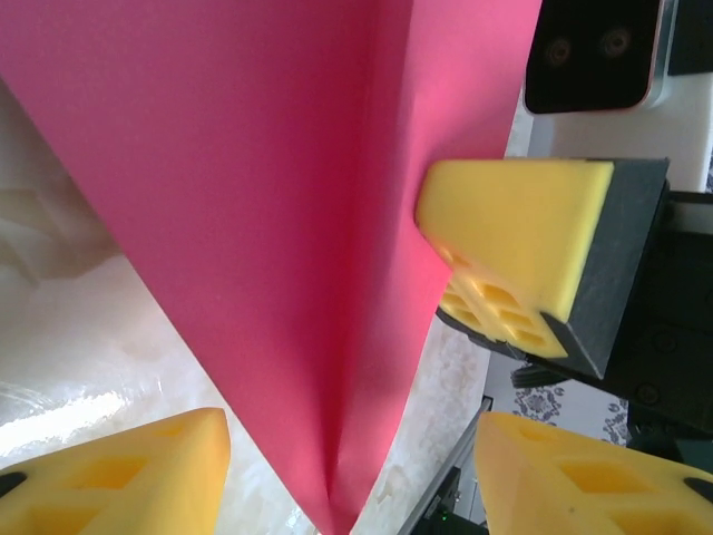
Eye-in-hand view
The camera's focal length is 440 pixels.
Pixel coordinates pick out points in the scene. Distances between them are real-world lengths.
how far is it the point at (84, 298) to the point at (460, 310)
=> 9.0 cm
From where this photo was taken, how far away is the point at (51, 375)?
=> 10.1 cm
What distance separates the point at (84, 298) from the camera?
=> 10.4 cm
